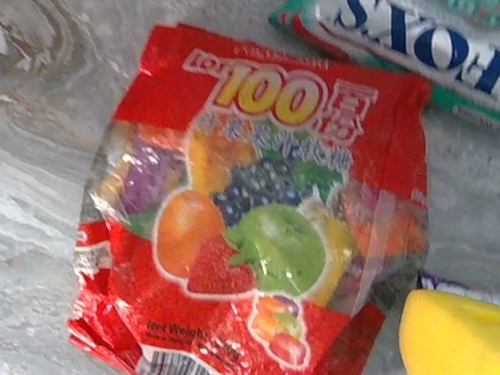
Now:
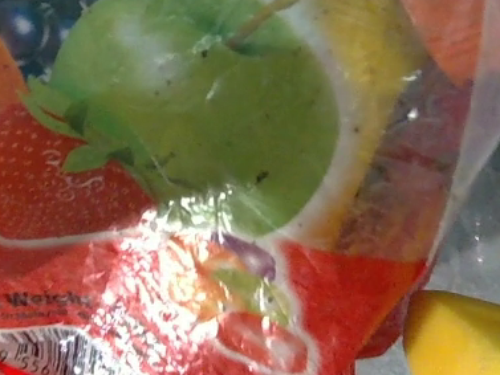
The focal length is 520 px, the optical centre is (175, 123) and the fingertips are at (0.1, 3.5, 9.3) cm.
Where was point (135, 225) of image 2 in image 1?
[245, 292]
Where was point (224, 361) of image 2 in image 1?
[269, 360]
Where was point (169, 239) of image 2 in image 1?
[258, 298]
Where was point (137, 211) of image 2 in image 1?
[247, 285]
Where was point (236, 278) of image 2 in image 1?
[282, 316]
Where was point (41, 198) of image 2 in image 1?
[213, 274]
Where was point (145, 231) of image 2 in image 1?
[249, 294]
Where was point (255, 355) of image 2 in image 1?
[283, 356]
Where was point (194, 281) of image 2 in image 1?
[264, 318]
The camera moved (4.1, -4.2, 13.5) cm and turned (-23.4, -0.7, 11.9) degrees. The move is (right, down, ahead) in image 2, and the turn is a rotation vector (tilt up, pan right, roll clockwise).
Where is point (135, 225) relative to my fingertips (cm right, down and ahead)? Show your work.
In image 1: (245, 292)
Lens distortion: small
Corrected for the turn = (245, 292) rotated by (23.4, 0.7, -11.9) degrees = (259, 58)
Shift in y = 58 - 225 = -167 px
Pixels from centre = 58 - 123 = -65 px
Depth = (focal length * move down - pixels from centre * move ahead) / shift = (520 * (-4.2) - (-65) * 13.5) / (-167) = (-2184 - (-877.5)) / (-167) = -1306.5 / (-167) = 7.8 cm
Right of the camera = (x - centre x) * depth / focal length = (135 - 175) * 7.8 / 520 = -0.6 cm
Down from the camera = (y - centre y) * depth / focal length = (225 - 123) * 7.8 / 520 = 1.5 cm
From the fingertips = (right, down, depth) - fingertips = (-0.6, 1.5, 7.8) - (0.1, 3.5, 9.3) = (-0.7, -2.0, -1.5) cm
Between the fingers? no
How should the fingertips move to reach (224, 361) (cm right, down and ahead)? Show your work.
In image 1: (269, 360)
Lens distortion: small
Corrected for the turn = (269, 360) rotated by (23.4, 0.7, -11.9) degrees = (290, 112)
Shift in y = 112 - 361 = -249 px
Pixels from centre = 112 - 123 = -11 px
Depth = (focal length * move down - pixels from centre * move ahead) / shift = (520 * (-4.2) - (-11) * 13.5) / (-249) = (-2184 - (-148.5)) / (-249) = -2035.5 / (-249) = 8.2 cm
Right of the camera = (x - centre x) * depth / focal length = (224 - 175) * 8.2 / 520 = 0.8 cm
Down from the camera = (y - centre y) * depth / focal length = (361 - 123) * 8.2 / 520 = 3.8 cm
From the fingertips = (right, down, depth) - fingertips = (0.8, 3.8, 8.2) - (0.1, 3.5, 9.3) = (0.7, 0.3, -1.1) cm
Between the fingers? yes
